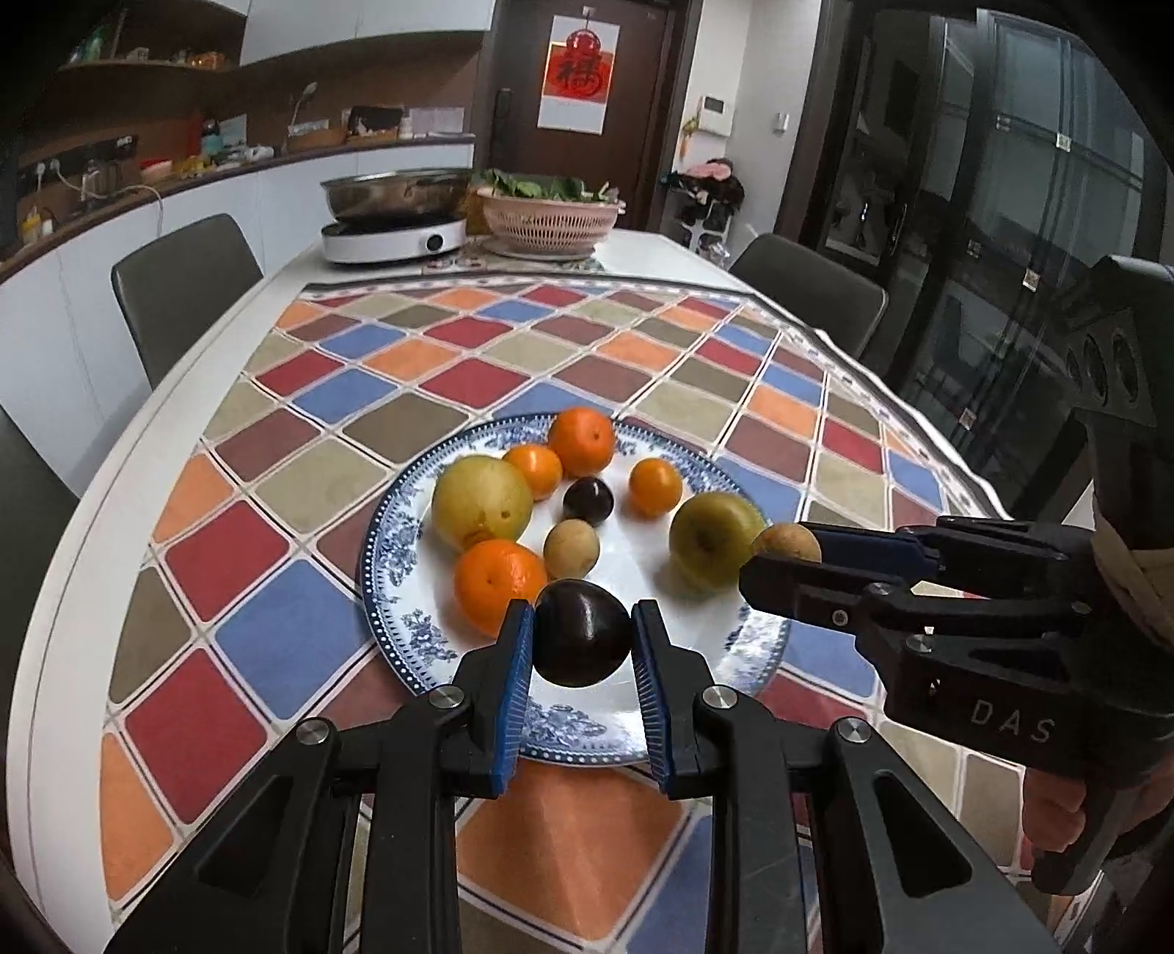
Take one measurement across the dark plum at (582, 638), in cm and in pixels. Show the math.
Real size ≈ 2.8 cm
Opposite edges: (580, 687), (585, 580)
Size in the image = sqrt((585 - 580)^2 + (687 - 580)^2) = 107 px
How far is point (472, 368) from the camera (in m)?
0.360
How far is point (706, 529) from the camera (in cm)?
20.0
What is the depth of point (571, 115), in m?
1.606
